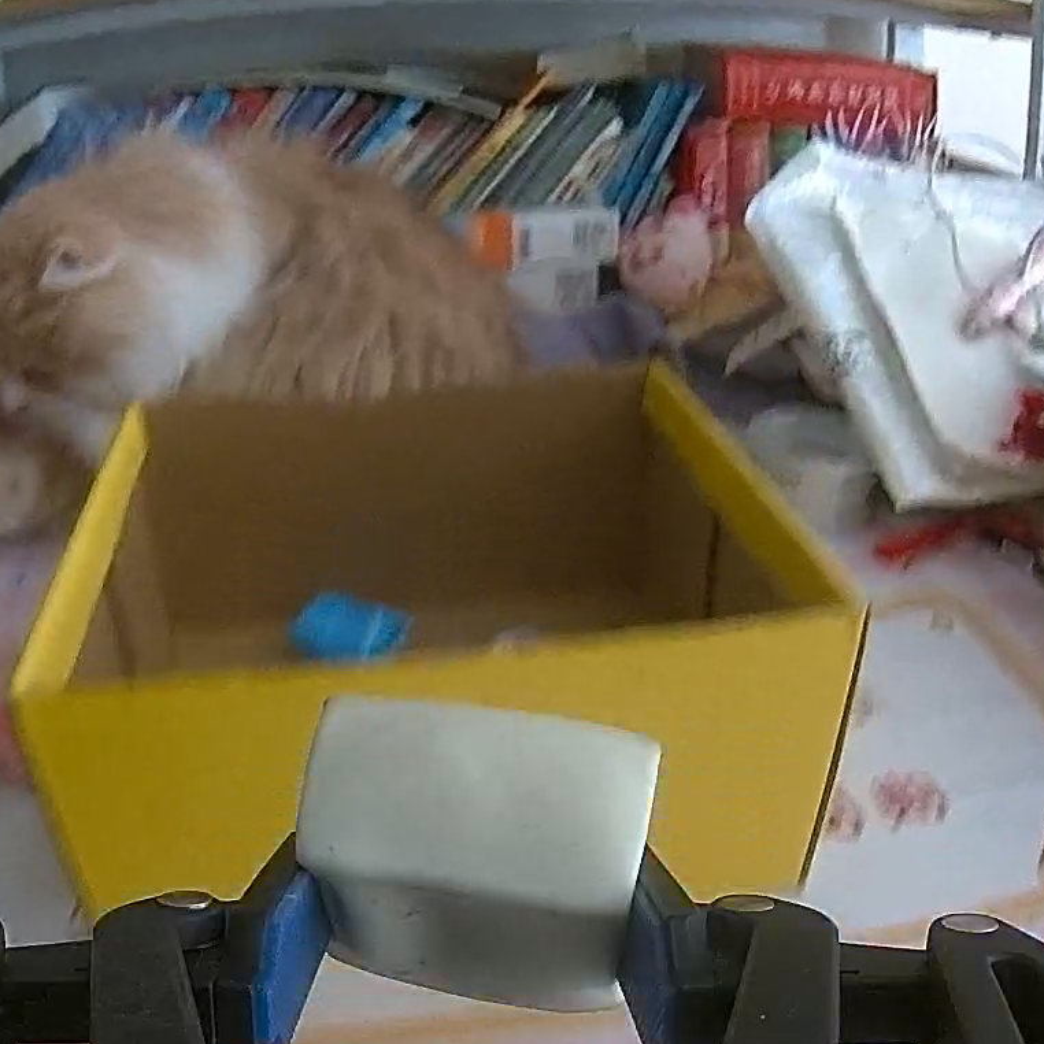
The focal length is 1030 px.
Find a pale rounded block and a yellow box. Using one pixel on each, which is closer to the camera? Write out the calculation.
Pale rounded block: at (474, 848), depth ≈ 11.9 cm
Yellow box: at (596, 514), depth ≈ 47.6 cm
Depths: 11.9 < 47.6
Closer: pale rounded block
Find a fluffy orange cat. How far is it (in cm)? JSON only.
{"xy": [169, 267], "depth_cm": 49.7}
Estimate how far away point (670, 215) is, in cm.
75.9
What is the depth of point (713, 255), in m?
0.770
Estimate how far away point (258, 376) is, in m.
0.527
